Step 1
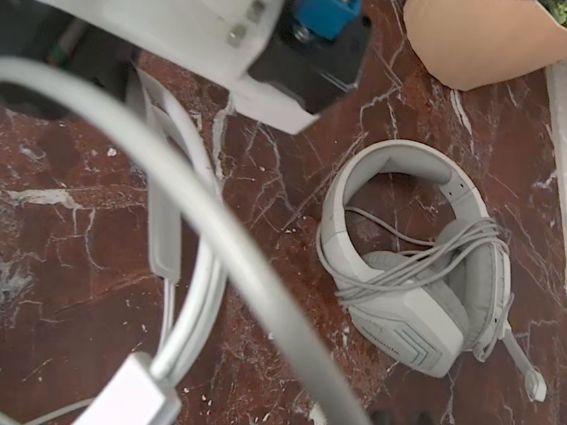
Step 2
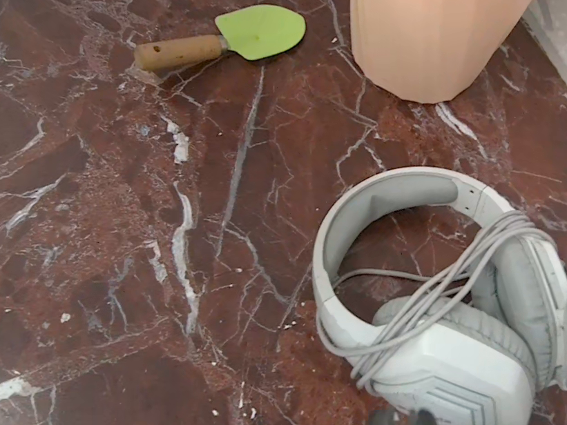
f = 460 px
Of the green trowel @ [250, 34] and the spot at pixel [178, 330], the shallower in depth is the spot at pixel [178, 330].
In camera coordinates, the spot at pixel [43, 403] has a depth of 36.2 cm.
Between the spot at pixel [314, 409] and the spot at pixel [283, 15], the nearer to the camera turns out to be the spot at pixel [314, 409].
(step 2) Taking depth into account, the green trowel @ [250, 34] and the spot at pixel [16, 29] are 21.9 cm apart.
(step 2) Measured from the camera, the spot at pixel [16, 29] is 51.8 cm away.
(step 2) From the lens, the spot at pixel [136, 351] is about 37.7 cm away.
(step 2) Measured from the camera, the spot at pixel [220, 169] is 45.1 cm away.
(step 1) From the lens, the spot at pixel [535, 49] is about 41.3 cm away.
